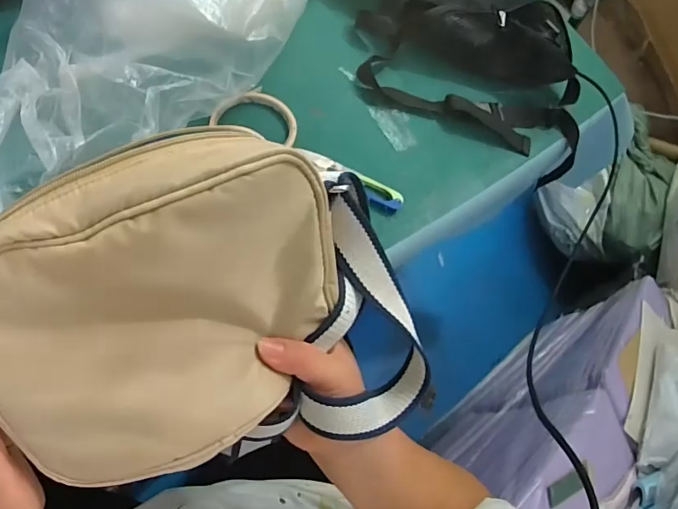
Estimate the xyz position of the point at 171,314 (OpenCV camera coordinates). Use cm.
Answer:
(-8.9, 3.3, 26.3)

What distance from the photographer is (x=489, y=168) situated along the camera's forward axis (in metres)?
0.584

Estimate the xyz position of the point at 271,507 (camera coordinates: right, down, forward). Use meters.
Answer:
(-0.049, 0.245, 0.448)

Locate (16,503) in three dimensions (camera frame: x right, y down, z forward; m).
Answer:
(-0.178, 0.157, 0.233)

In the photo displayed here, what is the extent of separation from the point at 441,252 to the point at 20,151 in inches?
44.35

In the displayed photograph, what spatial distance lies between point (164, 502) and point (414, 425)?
2.589 feet

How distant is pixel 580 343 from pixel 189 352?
3.300 feet

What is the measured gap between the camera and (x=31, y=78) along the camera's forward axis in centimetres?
42.5

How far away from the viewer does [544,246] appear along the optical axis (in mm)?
1564

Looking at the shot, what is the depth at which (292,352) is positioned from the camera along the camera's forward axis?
1.031 feet

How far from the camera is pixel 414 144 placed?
56.3 cm

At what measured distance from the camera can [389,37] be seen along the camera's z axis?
0.588 meters

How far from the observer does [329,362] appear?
0.332 metres

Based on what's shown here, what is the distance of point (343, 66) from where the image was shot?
0.577m

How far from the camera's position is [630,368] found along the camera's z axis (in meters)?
0.891
